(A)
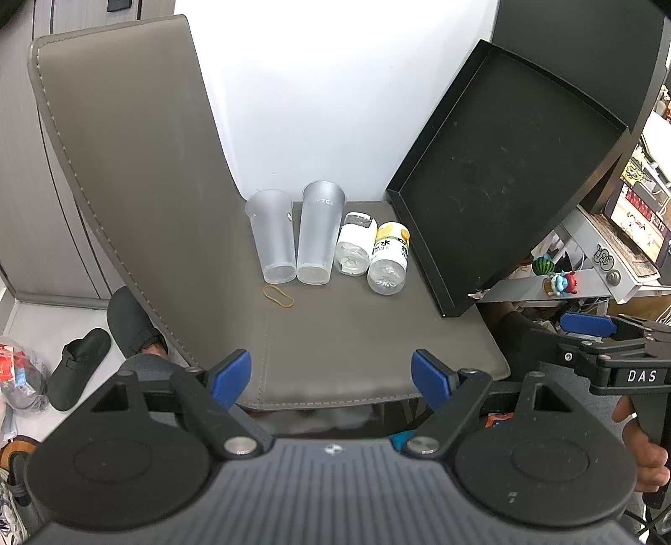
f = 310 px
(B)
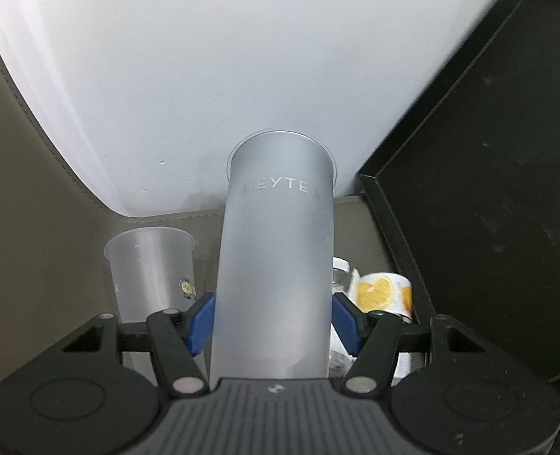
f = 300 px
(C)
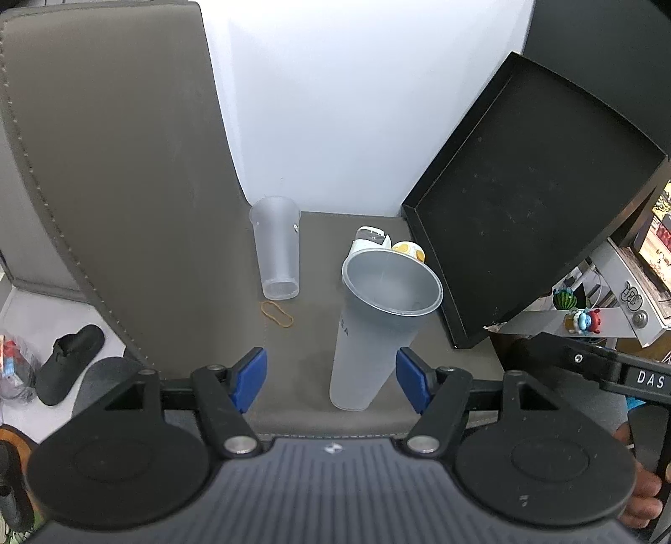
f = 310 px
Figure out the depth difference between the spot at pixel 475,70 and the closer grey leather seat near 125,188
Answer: 8.9 inches
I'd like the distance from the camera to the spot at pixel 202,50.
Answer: 11.3 inches
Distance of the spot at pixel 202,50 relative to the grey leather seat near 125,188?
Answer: 10.0 inches
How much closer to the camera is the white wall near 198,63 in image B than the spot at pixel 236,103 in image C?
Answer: 8.3 inches
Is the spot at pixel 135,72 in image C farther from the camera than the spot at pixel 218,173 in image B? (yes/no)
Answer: no
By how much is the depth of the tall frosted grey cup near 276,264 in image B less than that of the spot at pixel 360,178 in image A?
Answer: 20.7 inches
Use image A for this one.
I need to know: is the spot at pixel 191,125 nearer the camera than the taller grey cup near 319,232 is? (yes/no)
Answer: yes
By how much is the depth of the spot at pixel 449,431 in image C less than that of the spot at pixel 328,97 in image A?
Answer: 16.5 inches
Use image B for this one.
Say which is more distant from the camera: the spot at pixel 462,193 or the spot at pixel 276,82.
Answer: the spot at pixel 462,193
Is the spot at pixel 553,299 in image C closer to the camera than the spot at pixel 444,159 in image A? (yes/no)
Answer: yes
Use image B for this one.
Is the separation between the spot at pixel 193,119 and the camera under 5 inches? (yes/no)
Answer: no
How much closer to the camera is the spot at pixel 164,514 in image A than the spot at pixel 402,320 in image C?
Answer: 7.4 inches
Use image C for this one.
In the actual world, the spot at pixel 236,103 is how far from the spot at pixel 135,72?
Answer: 11.3 inches
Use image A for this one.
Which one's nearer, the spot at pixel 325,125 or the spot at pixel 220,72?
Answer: the spot at pixel 220,72
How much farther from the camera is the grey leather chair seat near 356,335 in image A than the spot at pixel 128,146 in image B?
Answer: 7.6 inches
